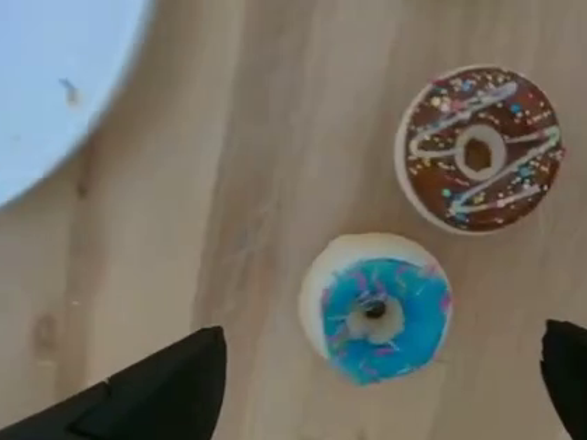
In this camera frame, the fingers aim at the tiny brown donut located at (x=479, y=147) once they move up.
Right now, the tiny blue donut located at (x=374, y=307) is 3.1 centimeters from the gripper tips.
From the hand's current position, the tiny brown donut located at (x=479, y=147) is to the right.
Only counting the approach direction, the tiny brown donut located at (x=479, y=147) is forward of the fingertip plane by 3.7 centimeters.
